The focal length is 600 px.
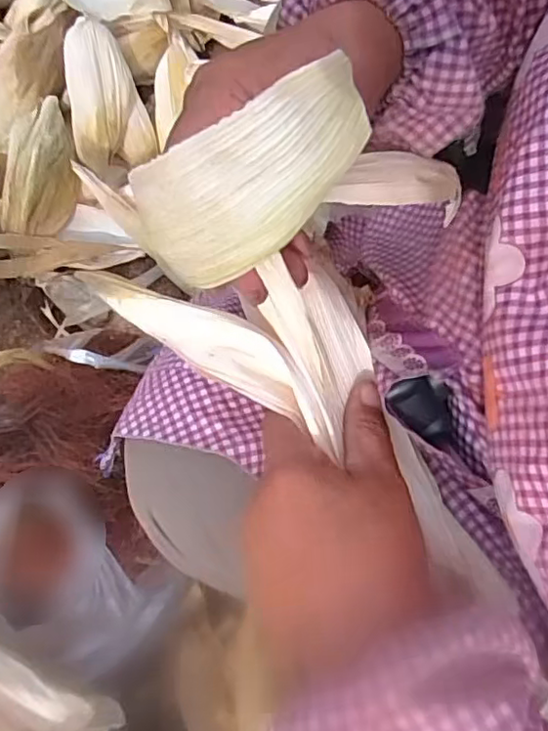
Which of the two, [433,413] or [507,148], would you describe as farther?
[433,413]

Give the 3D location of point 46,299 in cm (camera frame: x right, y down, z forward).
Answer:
(-29.9, -9.2, 79.2)

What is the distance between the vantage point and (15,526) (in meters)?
0.469

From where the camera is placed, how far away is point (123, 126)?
814 mm

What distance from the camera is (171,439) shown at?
33.8 cm

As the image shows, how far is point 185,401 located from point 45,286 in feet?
1.728

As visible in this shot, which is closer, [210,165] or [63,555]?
[210,165]

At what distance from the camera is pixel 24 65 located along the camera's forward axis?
79.0 centimetres

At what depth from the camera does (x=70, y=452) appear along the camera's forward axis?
0.477 meters

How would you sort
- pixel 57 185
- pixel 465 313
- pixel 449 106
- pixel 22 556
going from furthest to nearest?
pixel 57 185, pixel 22 556, pixel 465 313, pixel 449 106

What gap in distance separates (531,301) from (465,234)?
8.4 centimetres

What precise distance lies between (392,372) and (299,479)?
0.235 feet

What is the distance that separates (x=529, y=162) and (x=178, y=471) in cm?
25.3

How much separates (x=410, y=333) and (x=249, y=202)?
0.180m

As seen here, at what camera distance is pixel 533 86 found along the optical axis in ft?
0.815

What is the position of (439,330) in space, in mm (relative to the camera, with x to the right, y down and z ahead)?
(85, -20, 305)

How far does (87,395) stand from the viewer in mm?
510

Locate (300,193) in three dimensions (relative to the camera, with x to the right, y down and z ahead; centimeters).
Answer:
(0.7, -4.5, 14.8)

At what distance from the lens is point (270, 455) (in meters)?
0.285

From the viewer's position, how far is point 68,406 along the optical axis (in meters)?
0.496

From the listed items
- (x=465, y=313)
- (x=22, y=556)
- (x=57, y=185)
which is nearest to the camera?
(x=465, y=313)

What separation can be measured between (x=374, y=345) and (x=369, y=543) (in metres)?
0.110
